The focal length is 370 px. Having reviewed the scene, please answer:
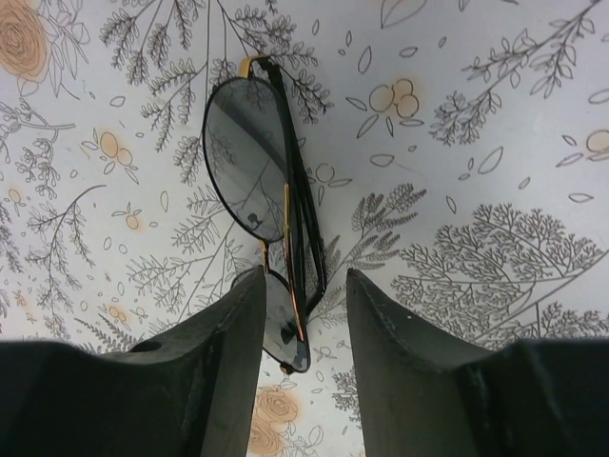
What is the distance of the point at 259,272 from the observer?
0.143m

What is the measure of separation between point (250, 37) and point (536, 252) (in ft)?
0.448

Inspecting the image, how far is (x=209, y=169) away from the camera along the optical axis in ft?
0.566

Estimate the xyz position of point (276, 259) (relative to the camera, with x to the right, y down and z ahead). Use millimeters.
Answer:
(-16, 13, 183)

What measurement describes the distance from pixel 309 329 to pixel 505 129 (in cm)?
12.9

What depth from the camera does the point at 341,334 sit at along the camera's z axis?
18.9cm

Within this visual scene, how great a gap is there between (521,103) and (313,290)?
11.5 centimetres

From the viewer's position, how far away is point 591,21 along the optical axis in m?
0.108

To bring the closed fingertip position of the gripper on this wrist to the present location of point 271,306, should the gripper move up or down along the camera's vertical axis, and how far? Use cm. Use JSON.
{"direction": "down", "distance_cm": 1.9}

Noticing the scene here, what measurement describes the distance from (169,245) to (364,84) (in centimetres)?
13.2

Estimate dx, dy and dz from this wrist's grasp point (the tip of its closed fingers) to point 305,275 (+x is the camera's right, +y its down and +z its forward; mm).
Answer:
(1, 1, 29)

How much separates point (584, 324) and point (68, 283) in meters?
0.289

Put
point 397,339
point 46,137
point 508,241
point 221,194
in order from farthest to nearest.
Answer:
point 46,137 → point 221,194 → point 508,241 → point 397,339

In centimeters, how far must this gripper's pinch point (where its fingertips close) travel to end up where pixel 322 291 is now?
3.3

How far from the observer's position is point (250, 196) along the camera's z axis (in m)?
0.172

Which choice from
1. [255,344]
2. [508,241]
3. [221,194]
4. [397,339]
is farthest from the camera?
[221,194]

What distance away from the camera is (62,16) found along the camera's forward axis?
0.539 feet

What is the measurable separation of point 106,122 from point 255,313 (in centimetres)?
13.1

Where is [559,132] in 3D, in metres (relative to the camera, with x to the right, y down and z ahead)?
(0.083, -0.033, 0.122)

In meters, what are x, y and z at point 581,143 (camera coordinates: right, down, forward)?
(0.090, -0.029, 0.121)

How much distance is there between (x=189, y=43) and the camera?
15.1 centimetres

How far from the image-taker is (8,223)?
9.53 inches

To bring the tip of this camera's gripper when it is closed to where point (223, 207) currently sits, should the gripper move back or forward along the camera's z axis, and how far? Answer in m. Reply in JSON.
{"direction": "forward", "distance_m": 0.031}

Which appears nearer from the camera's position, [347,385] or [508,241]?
[508,241]

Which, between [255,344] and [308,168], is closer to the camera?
[255,344]

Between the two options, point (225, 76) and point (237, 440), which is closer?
point (237, 440)

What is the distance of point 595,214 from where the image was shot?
0.129 meters
